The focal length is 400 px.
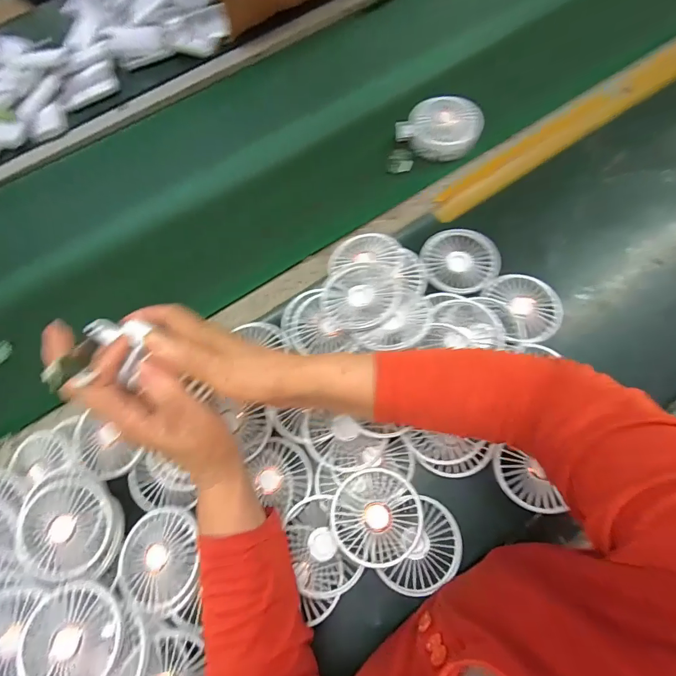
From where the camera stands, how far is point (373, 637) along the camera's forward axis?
1.257 ft

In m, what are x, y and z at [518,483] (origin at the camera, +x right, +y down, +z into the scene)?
(0.186, 0.150, 0.409)

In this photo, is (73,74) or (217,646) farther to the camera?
(73,74)

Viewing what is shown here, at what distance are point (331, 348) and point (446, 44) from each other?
1.963 feet

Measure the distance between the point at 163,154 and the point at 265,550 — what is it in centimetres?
62.3

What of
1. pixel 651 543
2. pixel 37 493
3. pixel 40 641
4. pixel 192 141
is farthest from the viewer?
pixel 192 141

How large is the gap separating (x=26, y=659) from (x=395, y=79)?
2.878ft

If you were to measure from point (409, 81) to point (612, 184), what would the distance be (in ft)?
1.189

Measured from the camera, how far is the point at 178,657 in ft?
1.217

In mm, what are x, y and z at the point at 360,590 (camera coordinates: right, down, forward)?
(23, 255, 402)

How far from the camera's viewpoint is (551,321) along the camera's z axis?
466 mm

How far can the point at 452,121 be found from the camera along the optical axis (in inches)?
21.77

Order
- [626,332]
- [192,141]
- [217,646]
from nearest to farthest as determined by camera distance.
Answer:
[217,646]
[626,332]
[192,141]

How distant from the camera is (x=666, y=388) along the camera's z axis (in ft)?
1.466

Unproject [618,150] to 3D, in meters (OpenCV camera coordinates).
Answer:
(0.380, -0.253, 0.539)

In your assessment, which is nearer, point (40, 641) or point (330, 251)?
point (40, 641)

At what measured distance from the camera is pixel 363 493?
40.5cm

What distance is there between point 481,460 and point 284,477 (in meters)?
0.210

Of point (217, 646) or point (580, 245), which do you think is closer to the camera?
point (217, 646)

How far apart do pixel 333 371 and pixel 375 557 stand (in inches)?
8.00

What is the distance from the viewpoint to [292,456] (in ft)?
1.447

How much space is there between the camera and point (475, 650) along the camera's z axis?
235 millimetres

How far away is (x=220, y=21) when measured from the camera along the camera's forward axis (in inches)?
27.25
